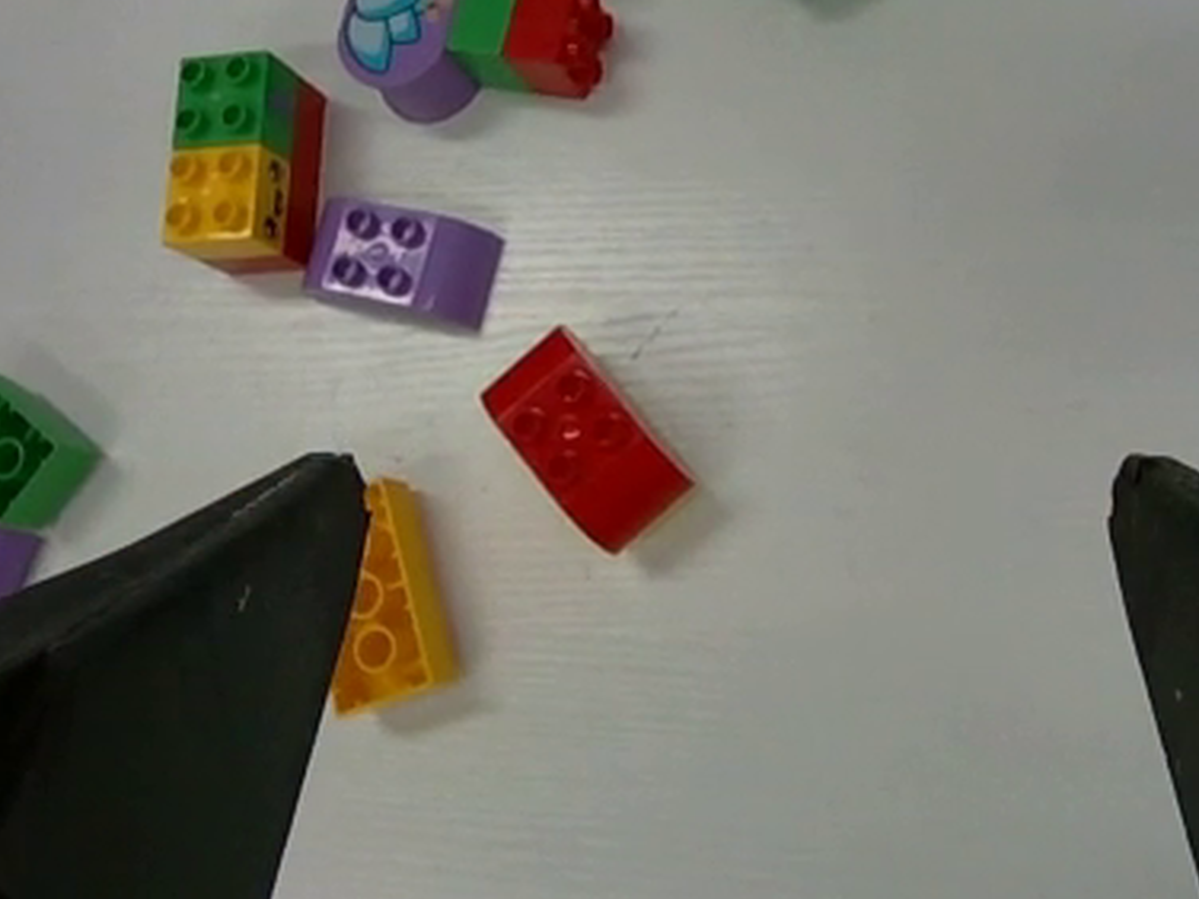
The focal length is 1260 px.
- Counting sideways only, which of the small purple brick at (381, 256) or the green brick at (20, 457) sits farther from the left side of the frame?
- The small purple brick
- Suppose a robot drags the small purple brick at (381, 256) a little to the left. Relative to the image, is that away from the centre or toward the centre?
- Away from the centre
